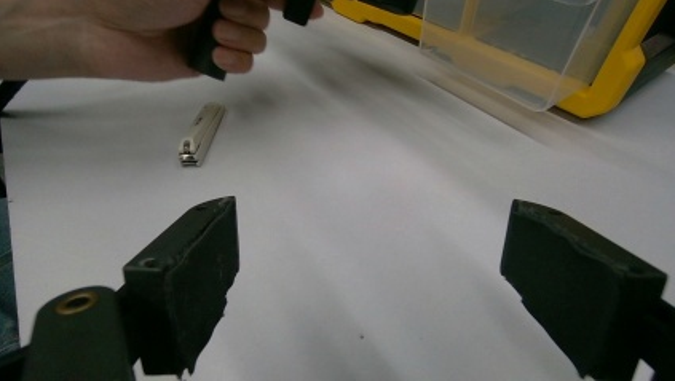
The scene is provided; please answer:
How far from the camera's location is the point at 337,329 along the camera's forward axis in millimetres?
155

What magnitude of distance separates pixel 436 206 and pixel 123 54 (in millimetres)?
206

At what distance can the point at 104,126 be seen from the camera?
0.883ft

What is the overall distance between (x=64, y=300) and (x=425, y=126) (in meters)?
0.24

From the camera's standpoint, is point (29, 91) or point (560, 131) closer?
point (560, 131)

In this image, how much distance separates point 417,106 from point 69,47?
0.763 ft

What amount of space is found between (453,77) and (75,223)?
0.995 feet

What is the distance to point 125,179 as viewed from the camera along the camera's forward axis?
0.23 meters

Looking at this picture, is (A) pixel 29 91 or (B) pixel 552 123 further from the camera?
(A) pixel 29 91

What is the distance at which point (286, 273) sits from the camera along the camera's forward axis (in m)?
0.17

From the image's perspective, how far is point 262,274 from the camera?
0.17m

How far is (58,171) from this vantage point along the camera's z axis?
234 mm

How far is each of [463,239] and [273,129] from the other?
155mm

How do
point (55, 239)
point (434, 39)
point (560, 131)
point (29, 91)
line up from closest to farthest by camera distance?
1. point (55, 239)
2. point (560, 131)
3. point (434, 39)
4. point (29, 91)

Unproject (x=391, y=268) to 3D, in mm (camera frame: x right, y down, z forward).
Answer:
(27, 40, 175)

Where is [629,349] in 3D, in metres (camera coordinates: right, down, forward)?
(0.057, 0.031, 0.068)

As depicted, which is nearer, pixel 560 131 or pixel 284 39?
pixel 560 131

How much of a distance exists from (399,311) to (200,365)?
0.09m

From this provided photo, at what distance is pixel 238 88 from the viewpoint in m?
0.30

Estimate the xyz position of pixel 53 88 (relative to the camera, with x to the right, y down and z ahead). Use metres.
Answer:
(-0.259, -0.093, 0.312)

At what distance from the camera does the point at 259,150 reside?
0.799 ft

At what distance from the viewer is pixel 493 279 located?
16.9 centimetres

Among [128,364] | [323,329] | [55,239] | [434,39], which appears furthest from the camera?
[434,39]
